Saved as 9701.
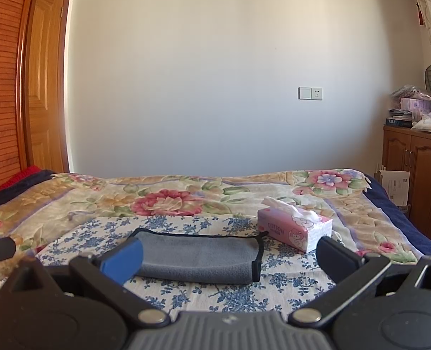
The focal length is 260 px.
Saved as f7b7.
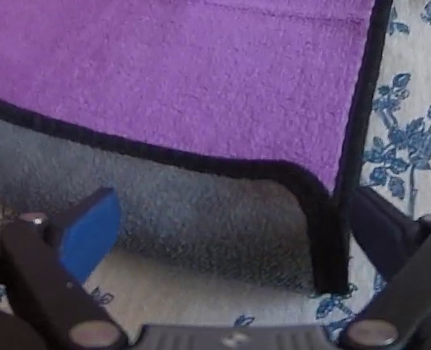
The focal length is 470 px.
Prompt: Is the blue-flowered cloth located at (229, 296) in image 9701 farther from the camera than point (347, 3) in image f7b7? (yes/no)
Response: Yes.

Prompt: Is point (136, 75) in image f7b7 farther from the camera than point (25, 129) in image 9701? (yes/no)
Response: No.

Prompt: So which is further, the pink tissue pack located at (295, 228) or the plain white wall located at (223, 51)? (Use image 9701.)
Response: The plain white wall.

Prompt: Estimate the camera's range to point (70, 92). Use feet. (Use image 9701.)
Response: Approx. 6.4 ft.

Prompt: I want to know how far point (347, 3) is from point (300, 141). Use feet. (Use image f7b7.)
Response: Approx. 0.3 ft.

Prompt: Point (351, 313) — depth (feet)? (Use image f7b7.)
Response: Approx. 0.5 ft.

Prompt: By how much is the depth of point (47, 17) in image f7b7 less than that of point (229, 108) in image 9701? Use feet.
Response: 5.1 ft.

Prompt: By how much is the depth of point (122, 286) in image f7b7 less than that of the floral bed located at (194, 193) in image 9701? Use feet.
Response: 2.7 ft.

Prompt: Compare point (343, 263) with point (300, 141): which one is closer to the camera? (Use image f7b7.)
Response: Point (343, 263).

